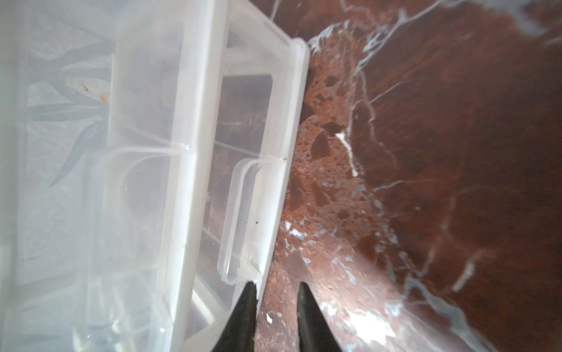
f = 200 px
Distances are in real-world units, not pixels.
Going straight from the point at (454, 268) to the point at (295, 147) covers 0.101 m.
A string stretched from the point at (362, 241) to the point at (303, 280) would measure 0.050 m.
The depth of the point at (303, 280) minus the depth of the point at (502, 224) comes out to 0.058 m.
The distance of the point at (502, 224) from the point at (470, 10) is about 0.084 m.
Between the point at (470, 10) and the point at (295, 147), the nearer to the camera turns out to be the point at (470, 10).
Of the point at (454, 268) and the point at (342, 81), the more remote from the camera is the point at (342, 81).
Relative to the camera, the point at (362, 241) sits at a depth of 0.112 m.
